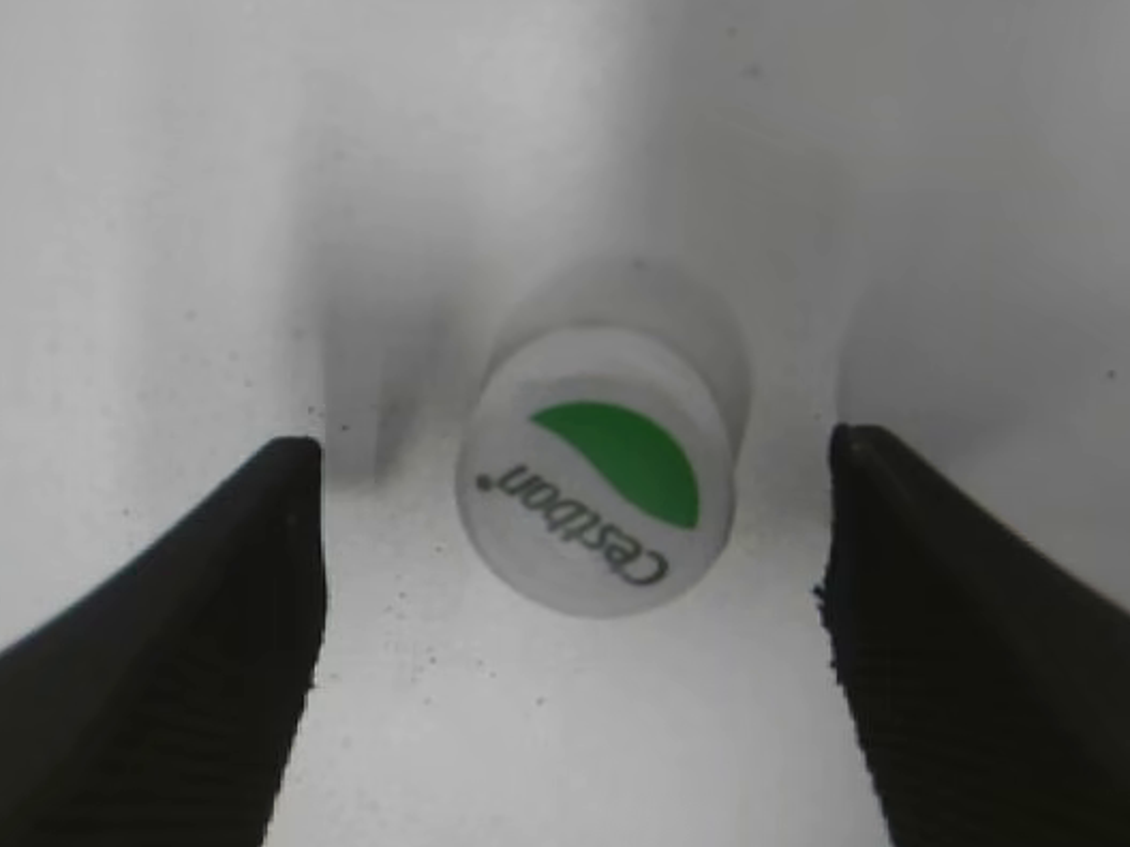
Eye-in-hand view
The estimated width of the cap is 2.9 cm.
